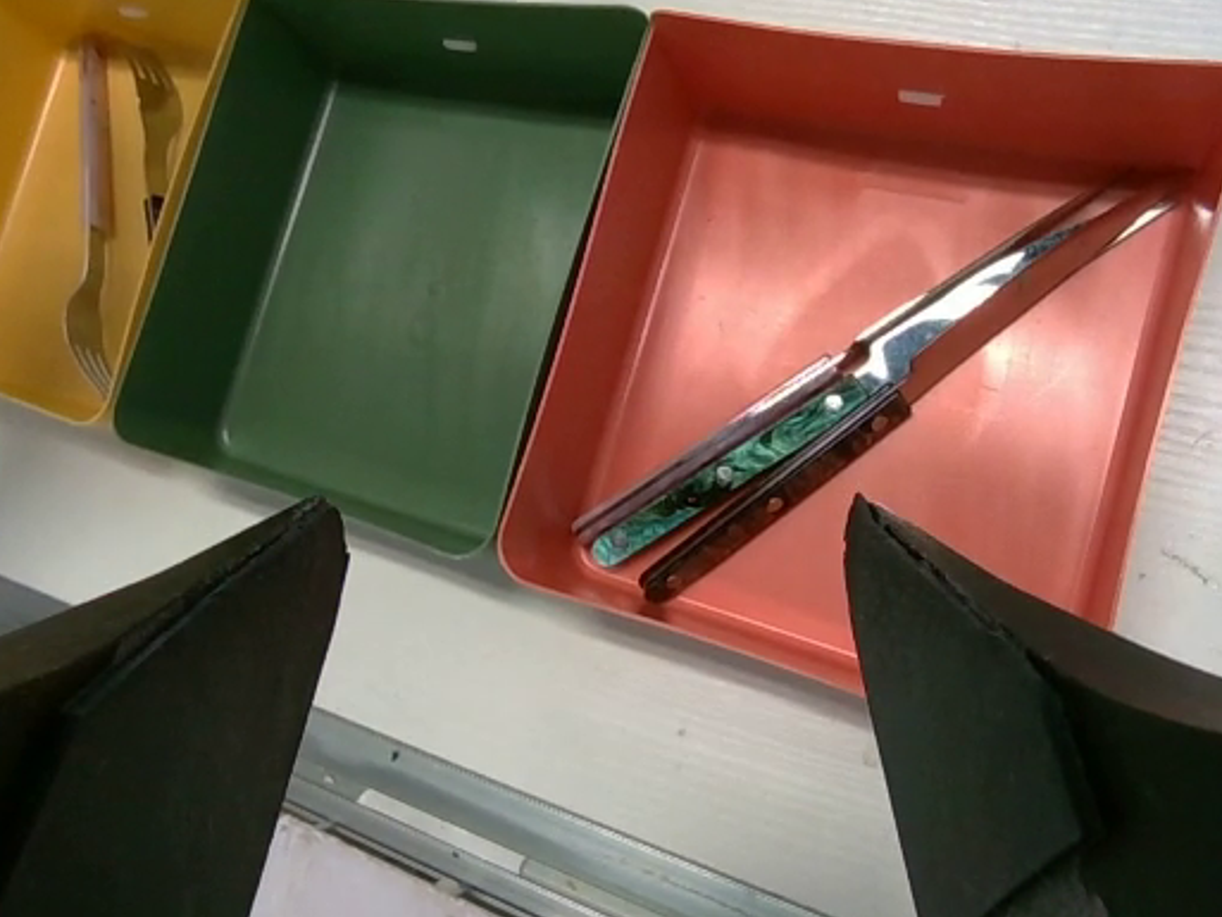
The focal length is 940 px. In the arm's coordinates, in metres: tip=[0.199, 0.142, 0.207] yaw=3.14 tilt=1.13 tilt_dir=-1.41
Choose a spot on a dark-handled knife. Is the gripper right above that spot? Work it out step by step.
Dark-handled knife: pixel (789, 501)
Where the gripper would land: (800, 575)
Gap right in the picture ~ -0.003 m
Gap up in the picture ~ 0.026 m
Picture right, in the arm's axes = (cos(yaw), sin(yaw)) = (cos(3.14), sin(3.14)) = (-1.000, 0.002)
Picture up, in the arm's axes = (-sin(yaw), cos(yaw)) = (-0.002, -1.000)
Move = gap right * picture right + gap up * picture up = -0.003 * (-1.000, 0.002) + 0.026 * (-0.002, -1.000) = (0.003, -0.026) m
Target = tip + move = (0.199, 0.142) + (0.003, -0.026) = (0.202, 0.116) m
Distance to move = sqrt(0.003**2 + (-0.026)**2) = 0.026 m
Lined up (within 0.02 m)? 0.026 >= 0.02, so no
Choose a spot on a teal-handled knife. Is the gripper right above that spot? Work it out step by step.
Teal-handled knife: pixel (751, 456)
Where the gripper would land: (800, 575)
Gap right in the picture ~ -0.015 m
Gap up in the picture ~ 0.042 m
Picture right, in the arm's axes = (cos(yaw), sin(yaw)) = (cos(3.14), sin(3.14)) = (-1.000, 0.002)
Picture up, in the arm's axes = (-sin(yaw), cos(yaw)) = (-0.002, -1.000)
Move = gap right * picture right + gap up * picture up = -0.015 * (-1.000, 0.002) + 0.042 * (-0.002, -1.000) = (0.015, -0.042) m
Target = tip + move = (0.199, 0.142) + (0.015, -0.042) = (0.214, 0.100) m
Distance to move = sqrt(0.015**2 + (-0.042)**2) = 0.045 m
Lined up (within 0.02 m)? 0.045 >= 0.02, so no
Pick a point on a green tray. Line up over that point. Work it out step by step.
Green tray: pixel (394, 260)
Where the gripper would land: (800, 575)
Gap right in the picture ~ -0.174 m
Gap up in the picture ~ 0.138 m
Picture right, in the arm's axes = (cos(yaw), sin(yaw)) = (cos(3.14), sin(3.14)) = (-1.000, 0.002)
Picture up, in the arm's axes = (-sin(yaw), cos(yaw)) = (-0.002, -1.000)
Move = gap right * picture right + gap up * picture up = -0.174 * (-1.000, 0.002) + 0.138 * (-0.002, -1.000) = (0.174, -0.138) m
Target = tip + move = (0.199, 0.142) + (0.174, -0.138) = (0.373, 0.004) m
Distance to move = sqrt(0.174**2 + (-0.138)**2) = 0.222 m
Lined up before the move (within 0.02 m)? 0.222 >= 0.02, so no
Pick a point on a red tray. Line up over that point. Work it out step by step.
Red tray: pixel (751, 236)
Where the gripper would land: (800, 575)
Gap right in the picture ~ -0.014 m
Gap up in the picture ~ 0.128 m
Picture right, in the arm's axes = (cos(yaw), sin(yaw)) = (cos(3.14), sin(3.14)) = (-1.000, 0.002)
Picture up, in the arm's axes = (-sin(yaw), cos(yaw)) = (-0.002, -1.000)
Move = gap right * picture right + gap up * picture up = -0.014 * (-1.000, 0.002) + 0.128 * (-0.002, -1.000) = (0.014, -0.128) m
Target = tip + move = (0.199, 0.142) + (0.014, -0.128) = (0.213, 0.014) m
Distance to move = sqrt(0.014**2 + (-0.128)**2) = 0.129 m
Lined up before the move (within 0.02 m)? 0.129 >= 0.02, so no
